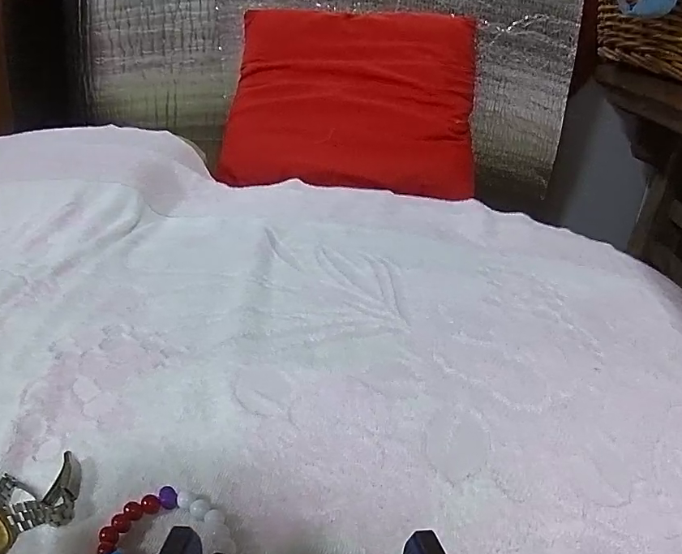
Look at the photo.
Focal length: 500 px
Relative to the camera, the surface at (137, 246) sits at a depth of 47.2 centimetres.
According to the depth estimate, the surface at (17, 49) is 78.5 centimetres from the camera.
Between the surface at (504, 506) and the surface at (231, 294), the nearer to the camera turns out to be the surface at (504, 506).
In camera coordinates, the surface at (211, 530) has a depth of 19.6 centimetres.
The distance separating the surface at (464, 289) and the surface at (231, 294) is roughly 19.5 centimetres.
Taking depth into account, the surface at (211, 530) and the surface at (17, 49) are 102.5 centimetres apart.
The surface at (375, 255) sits 46.6 centimetres from the camera.
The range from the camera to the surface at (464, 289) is 42.4 centimetres.
